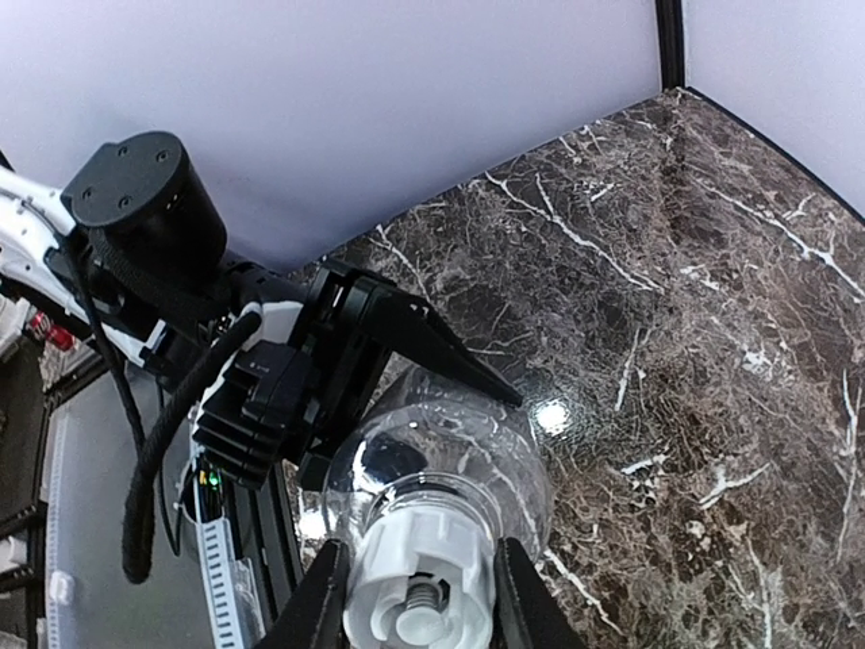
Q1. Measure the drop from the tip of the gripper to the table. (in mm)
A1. 282 mm.

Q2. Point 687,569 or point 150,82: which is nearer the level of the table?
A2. Point 687,569.

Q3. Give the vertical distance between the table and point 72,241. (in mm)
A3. 303 mm.

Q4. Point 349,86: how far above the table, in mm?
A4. 172 mm.

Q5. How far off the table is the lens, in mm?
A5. 382 mm.

